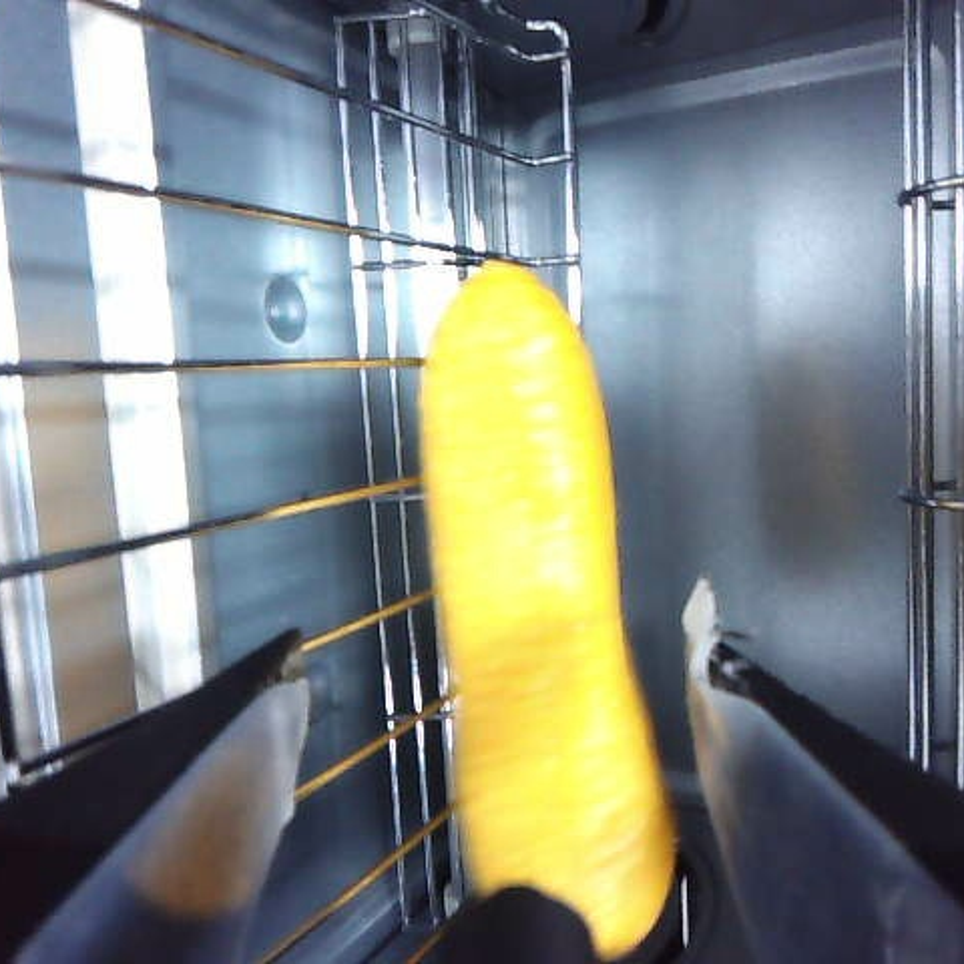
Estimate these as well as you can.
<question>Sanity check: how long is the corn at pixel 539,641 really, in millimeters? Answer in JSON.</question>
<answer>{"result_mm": 93}</answer>
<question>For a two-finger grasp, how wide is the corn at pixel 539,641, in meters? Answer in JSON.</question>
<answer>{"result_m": 0.026}</answer>
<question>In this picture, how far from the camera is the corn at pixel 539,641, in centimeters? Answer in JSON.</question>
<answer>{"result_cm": 12.8}</answer>
